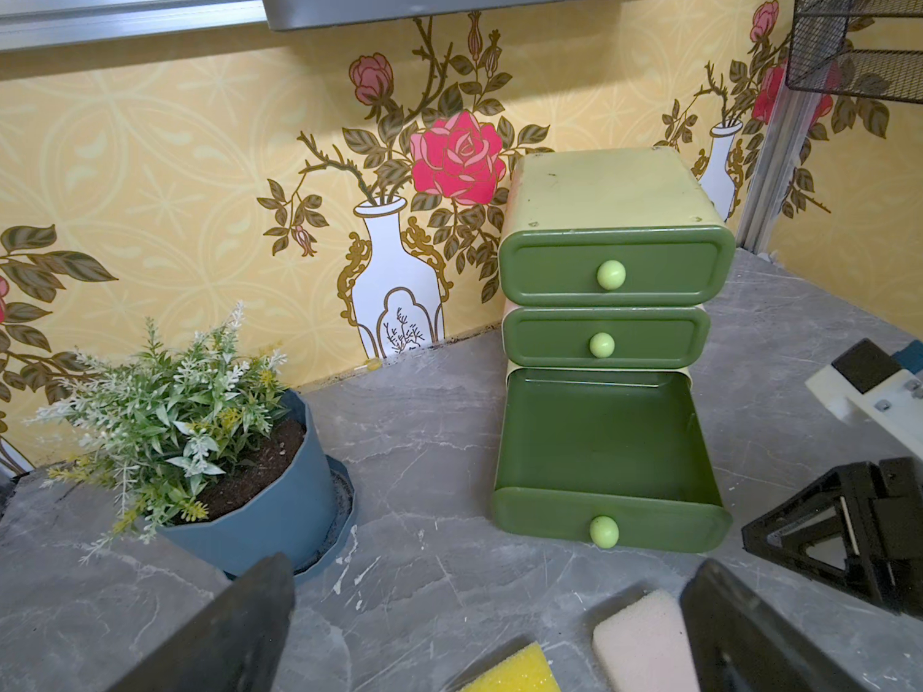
Prompt: Determine whether the gripper lies to the right or left of the potted plant in image coordinates.
(A) left
(B) right
Response: (B) right

Prompt: Going by the photo, to move the potted plant to where the green drawer at (655, 337) is, would you go right or left?
(A) right
(B) left
Response: (A) right

Prompt: To be horizontally centred in the wrist-camera photo, does the round light green knob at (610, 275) need to move right or left?
(A) right
(B) left
Response: (B) left

Prompt: To drag the round light green knob across to the potted plant, does it go up or down in the image?
(A) up
(B) down
Response: (B) down

Prompt: If the gripper moves 6.6 in forward, will its fingertips overshoot the green drawer at (655, 337)?
(A) Yes
(B) No
Response: (B) No

